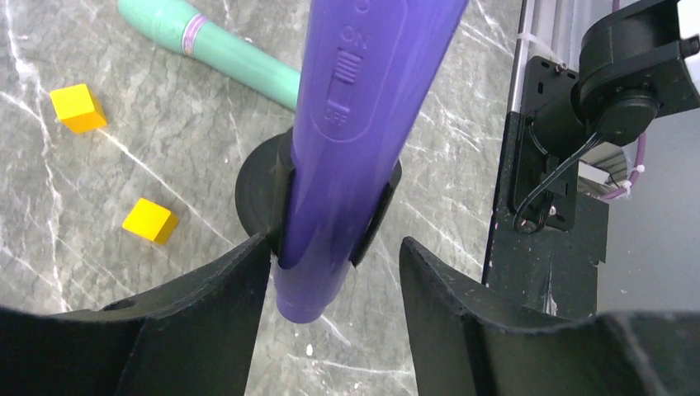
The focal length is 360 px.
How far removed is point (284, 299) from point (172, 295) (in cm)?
8.2

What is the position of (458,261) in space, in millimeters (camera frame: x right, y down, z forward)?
(100, 56, 326)

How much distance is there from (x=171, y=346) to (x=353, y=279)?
0.789ft

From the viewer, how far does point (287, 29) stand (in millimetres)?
361

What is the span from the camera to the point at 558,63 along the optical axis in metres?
0.414

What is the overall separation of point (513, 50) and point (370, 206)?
39.9 centimetres

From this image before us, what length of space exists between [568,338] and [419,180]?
1.002 ft

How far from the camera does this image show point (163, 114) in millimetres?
309

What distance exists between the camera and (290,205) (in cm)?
11.9

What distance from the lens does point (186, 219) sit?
0.942 feet

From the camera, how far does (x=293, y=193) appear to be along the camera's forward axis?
4.53 inches

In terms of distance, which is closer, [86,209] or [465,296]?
[465,296]

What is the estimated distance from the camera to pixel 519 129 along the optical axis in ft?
1.240

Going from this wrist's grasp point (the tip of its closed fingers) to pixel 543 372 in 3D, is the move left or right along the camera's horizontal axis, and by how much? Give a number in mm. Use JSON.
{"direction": "right", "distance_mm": 32}

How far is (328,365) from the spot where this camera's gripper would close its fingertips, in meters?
0.171

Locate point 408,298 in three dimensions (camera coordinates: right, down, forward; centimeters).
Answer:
(2.1, 3.5, 12.8)

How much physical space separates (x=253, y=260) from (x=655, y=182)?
47.3 cm

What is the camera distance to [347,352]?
28.4 centimetres

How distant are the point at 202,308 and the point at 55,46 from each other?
13.89 inches

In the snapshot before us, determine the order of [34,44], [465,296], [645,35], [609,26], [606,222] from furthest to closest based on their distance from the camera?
1. [606,222]
2. [34,44]
3. [609,26]
4. [645,35]
5. [465,296]

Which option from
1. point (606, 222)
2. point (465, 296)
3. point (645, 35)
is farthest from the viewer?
point (606, 222)

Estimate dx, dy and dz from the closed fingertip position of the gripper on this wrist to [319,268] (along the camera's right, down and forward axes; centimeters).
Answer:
(-0.5, 0.9, -1.3)

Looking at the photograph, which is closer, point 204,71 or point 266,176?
point 266,176

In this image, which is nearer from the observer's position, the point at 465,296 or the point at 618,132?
the point at 465,296

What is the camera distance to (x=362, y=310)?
0.295 metres

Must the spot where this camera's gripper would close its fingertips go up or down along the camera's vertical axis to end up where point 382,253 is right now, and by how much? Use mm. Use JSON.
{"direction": "down", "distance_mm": 29}

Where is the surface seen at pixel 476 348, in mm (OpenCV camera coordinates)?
(22, 26, 61)
